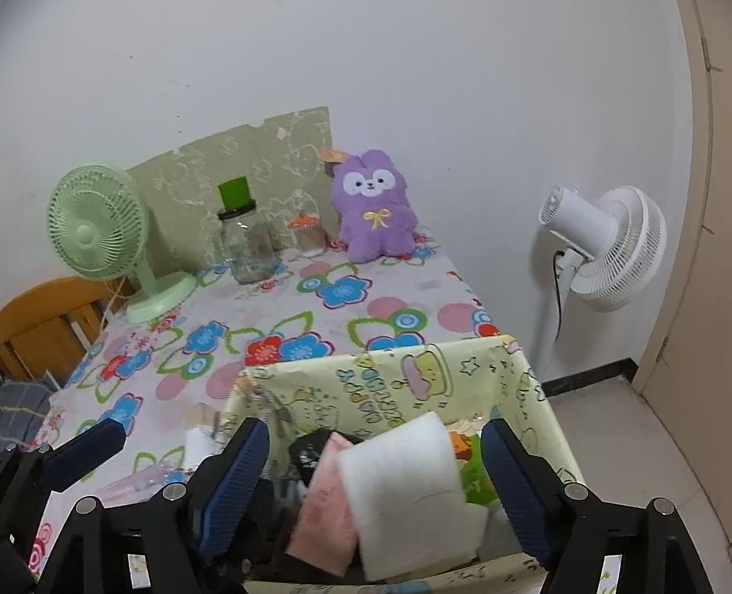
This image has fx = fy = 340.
> Identify the one closer to the camera: the spot at pixel (542, 518) or the spot at pixel (511, 378). Answer in JSON.
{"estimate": "spot at pixel (542, 518)"}
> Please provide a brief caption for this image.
Gripper above a bin beside a floral-covered table
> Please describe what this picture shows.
A robot gripper is positioned over a patterned fabric bin of assorted items, in front of a table with a floral cover that holds a green fan, jars and a purple plush toy, while a white fan stands to the right.
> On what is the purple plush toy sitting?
The table with the floral cover
> Figure out whether the white standing fan located at (603, 246) or the white foam block located at (408, 496) is nearer the camera. Answer in JSON.
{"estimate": "white foam block"}
